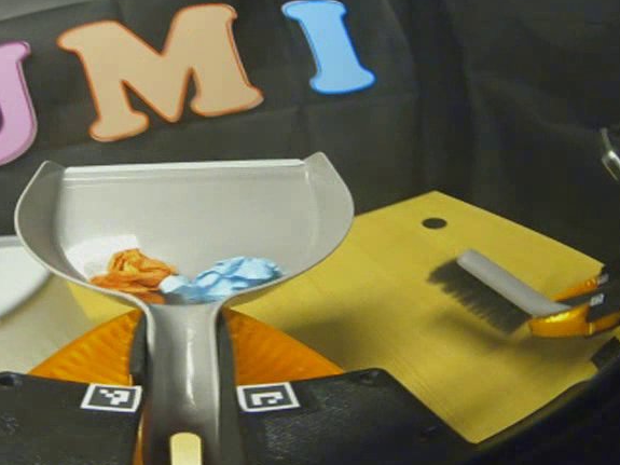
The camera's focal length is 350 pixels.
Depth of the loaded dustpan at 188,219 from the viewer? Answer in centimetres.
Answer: 17.9cm.
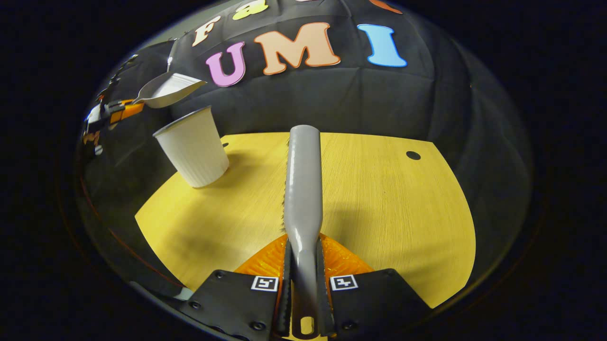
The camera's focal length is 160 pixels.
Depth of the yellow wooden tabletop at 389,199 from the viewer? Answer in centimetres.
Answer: 27.8cm.
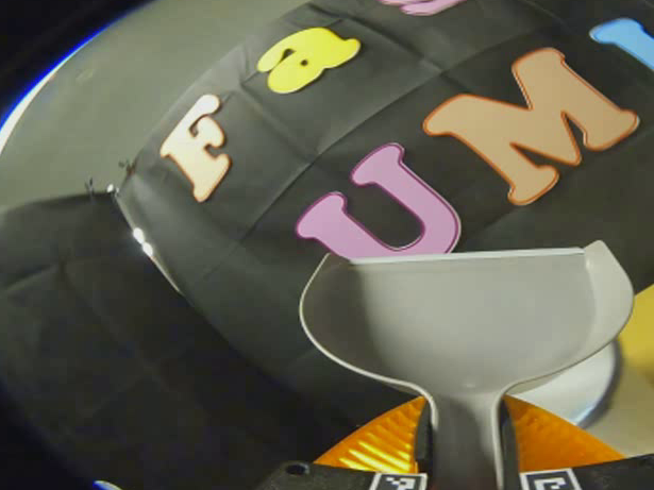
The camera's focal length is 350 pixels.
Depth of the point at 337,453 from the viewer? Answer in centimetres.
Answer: 8.8cm.
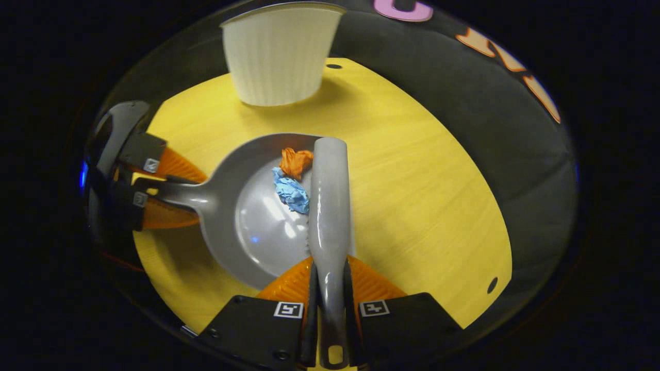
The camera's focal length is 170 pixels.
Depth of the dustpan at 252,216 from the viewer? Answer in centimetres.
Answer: 17.1cm.
